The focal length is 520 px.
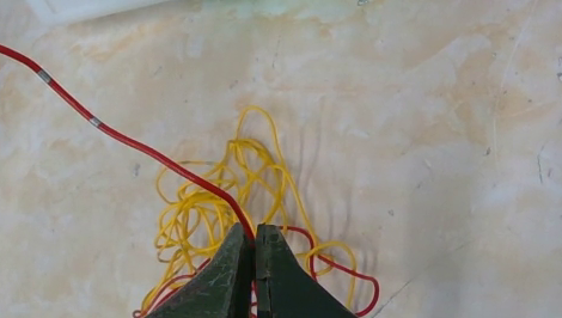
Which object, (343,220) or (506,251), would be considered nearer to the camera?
(506,251)

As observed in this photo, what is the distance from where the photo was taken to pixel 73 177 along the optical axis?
353 millimetres

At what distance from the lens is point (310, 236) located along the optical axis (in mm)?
259

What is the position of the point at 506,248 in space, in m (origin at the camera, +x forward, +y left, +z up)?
(0.217, -0.094, -0.037)

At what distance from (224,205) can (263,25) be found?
10.5 centimetres

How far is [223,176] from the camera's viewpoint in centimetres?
29.2

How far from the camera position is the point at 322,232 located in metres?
0.258

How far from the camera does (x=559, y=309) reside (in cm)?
20.4

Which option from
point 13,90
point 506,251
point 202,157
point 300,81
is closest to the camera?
point 506,251

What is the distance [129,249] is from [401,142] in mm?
178

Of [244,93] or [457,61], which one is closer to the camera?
[457,61]

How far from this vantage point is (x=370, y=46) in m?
0.263

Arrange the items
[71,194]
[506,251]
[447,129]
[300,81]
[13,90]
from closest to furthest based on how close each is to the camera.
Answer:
[506,251], [447,129], [300,81], [71,194], [13,90]

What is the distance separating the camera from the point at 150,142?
32.4cm

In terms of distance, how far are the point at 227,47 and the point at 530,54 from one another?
0.164 metres

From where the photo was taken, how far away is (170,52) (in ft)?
1.079

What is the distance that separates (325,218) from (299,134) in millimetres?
47

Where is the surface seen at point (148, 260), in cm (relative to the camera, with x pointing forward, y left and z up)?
(30.9, 8.0, -6.1)

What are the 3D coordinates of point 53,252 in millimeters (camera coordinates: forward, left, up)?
(350, 156, -64)

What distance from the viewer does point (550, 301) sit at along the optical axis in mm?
206

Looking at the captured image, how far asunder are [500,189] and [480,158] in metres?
0.016

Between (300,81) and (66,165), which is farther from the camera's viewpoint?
(66,165)
